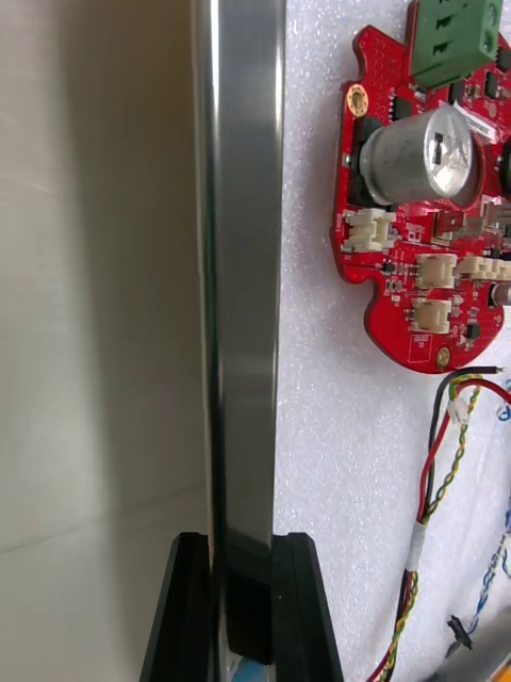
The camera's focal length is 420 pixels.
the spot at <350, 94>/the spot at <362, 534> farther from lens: spot at <362, 534>
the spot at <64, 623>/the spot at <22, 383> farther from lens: spot at <64, 623>
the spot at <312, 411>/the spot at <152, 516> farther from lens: spot at <312, 411>
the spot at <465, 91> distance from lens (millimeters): 138
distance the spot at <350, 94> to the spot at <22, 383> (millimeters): 119
